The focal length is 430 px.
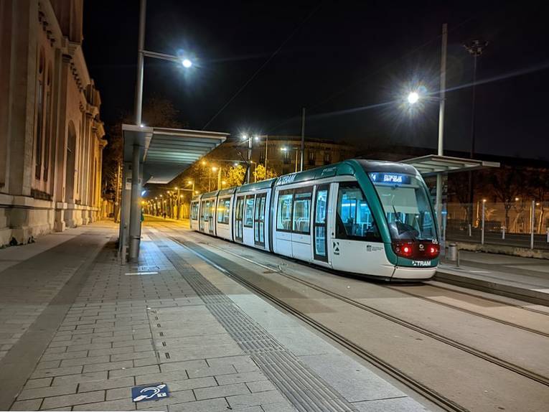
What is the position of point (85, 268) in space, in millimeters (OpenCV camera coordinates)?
(-5121, 1678, 11599)

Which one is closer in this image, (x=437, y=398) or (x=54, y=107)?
(x=437, y=398)

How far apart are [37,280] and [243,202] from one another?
11.7 metres

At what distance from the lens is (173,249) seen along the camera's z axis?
18.2 meters

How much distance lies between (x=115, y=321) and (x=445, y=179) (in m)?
13.1

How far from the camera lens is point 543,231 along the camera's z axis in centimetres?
1719

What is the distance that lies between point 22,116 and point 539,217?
20905 millimetres

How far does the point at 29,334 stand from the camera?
552 centimetres

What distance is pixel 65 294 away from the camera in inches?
317

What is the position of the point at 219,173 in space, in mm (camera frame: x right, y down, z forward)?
(-5526, -3310, 43452)

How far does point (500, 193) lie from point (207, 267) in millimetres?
48616

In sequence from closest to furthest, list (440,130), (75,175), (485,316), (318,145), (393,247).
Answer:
(485,316) → (393,247) → (440,130) → (75,175) → (318,145)

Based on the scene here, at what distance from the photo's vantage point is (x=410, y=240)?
33.7 feet

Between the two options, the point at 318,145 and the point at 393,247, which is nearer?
the point at 393,247

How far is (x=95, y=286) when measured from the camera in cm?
917

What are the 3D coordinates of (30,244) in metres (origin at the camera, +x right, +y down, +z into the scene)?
(-9.45, 1.49, 16.62)

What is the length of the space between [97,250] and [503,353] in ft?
46.2

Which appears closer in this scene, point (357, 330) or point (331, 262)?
point (357, 330)

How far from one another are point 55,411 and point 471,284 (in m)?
10.3

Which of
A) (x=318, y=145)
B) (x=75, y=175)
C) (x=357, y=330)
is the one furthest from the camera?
(x=318, y=145)

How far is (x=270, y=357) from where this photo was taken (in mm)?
4895

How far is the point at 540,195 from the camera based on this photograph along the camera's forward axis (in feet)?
161

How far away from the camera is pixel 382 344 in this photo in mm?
5700
